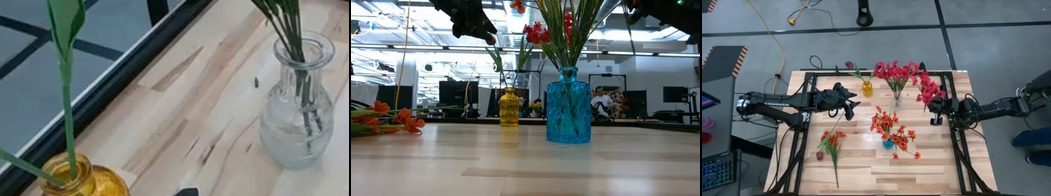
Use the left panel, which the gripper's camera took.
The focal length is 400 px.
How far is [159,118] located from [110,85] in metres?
0.079

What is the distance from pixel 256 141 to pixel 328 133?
0.279 ft

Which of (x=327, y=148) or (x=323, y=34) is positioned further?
(x=323, y=34)

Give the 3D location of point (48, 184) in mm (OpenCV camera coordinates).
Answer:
(-82, 58, 275)

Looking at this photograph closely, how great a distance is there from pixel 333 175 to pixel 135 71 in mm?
284

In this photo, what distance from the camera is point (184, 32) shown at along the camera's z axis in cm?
59.3

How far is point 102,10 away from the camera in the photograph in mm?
2344

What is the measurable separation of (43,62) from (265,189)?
1846 mm

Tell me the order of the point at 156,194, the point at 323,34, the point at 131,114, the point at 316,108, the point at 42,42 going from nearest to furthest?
the point at 316,108 < the point at 156,194 < the point at 131,114 < the point at 323,34 < the point at 42,42

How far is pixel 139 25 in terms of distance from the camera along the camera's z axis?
219.2 centimetres

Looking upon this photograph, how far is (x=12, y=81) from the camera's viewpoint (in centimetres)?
198.4

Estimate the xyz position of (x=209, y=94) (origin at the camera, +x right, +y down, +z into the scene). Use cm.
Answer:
(4.5, -0.3, 49.1)

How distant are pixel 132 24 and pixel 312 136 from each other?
191.8 centimetres

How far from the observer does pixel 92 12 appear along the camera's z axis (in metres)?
2.334

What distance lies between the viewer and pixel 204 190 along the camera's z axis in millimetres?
391

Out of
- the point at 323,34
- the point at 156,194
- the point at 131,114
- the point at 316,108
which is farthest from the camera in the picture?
the point at 323,34

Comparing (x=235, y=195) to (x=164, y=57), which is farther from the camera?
(x=164, y=57)

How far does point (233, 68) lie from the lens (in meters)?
0.522

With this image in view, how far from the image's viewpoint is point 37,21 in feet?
7.647

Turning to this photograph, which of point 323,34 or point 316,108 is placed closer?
point 316,108

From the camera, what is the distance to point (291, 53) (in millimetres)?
330

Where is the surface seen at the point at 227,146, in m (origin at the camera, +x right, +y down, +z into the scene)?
(0.058, 0.053, 0.428)

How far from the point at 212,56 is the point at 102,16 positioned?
1839mm
